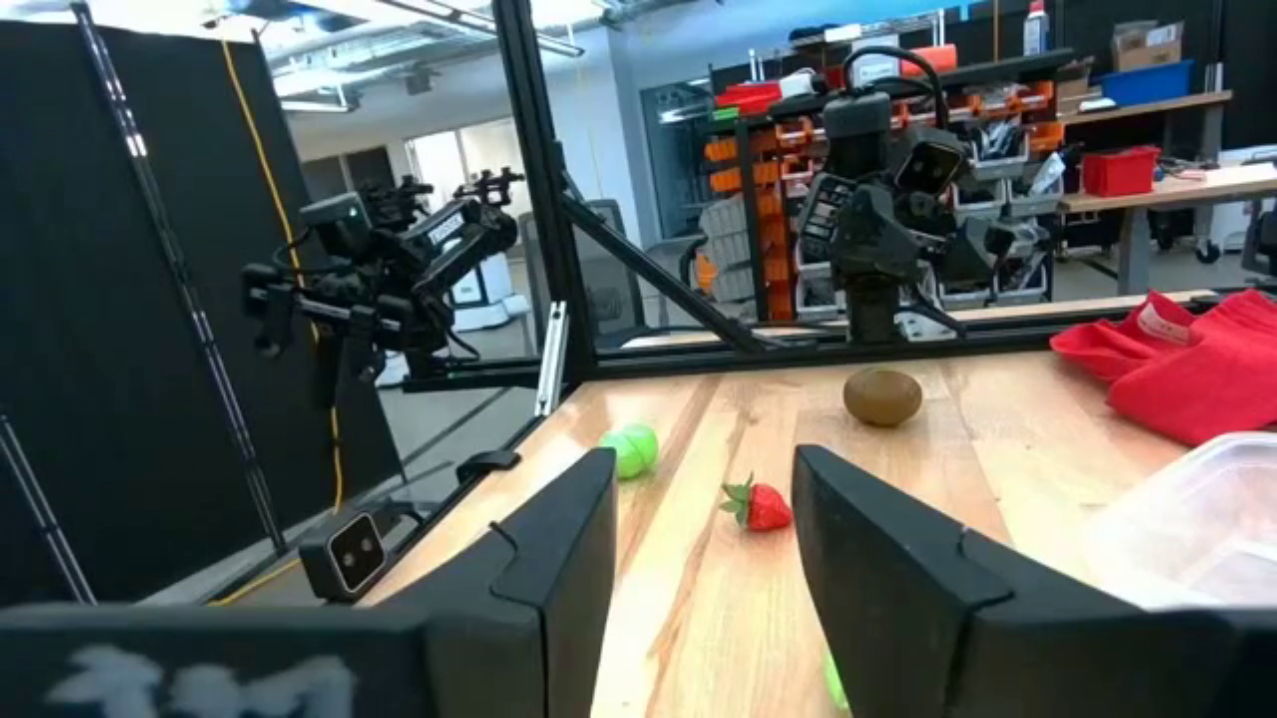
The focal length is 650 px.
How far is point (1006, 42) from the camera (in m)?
3.272
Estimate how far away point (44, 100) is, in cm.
179.7
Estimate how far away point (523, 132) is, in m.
0.750
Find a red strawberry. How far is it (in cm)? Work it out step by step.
Position in the image: (761, 509)
Opposite edges: (733, 485), (780, 528)
Size in the image = sqrt((780 - 733)^2 + (528 - 485)^2) = 64 px
True size: about 4.2 cm
Depth = focal length * true size / size in the image = 650 * 4.2 / 64 = 42.7 cm
